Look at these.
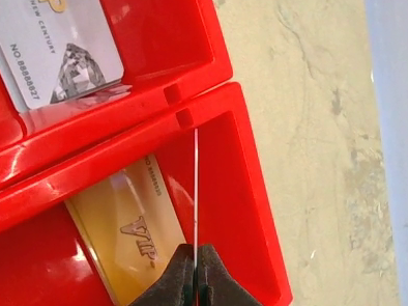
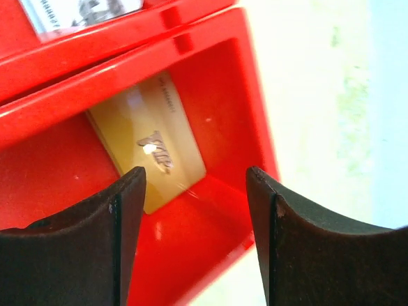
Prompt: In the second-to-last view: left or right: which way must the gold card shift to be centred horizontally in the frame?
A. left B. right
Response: B

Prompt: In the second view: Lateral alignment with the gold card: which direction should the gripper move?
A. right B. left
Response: B

